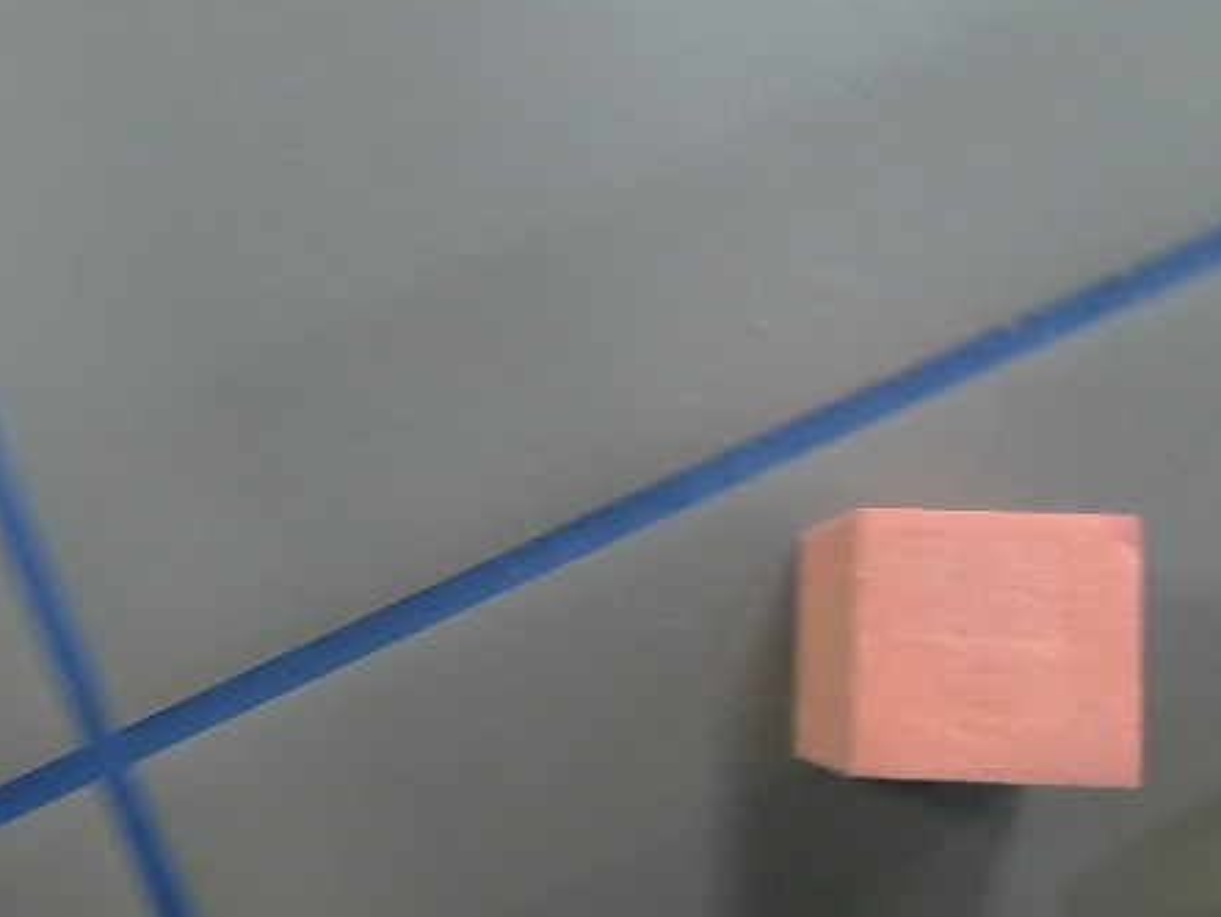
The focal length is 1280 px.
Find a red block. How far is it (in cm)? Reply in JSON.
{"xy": [968, 639], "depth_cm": 28.4}
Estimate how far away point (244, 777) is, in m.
0.348
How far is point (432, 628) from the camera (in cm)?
34.8
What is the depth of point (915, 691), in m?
0.284
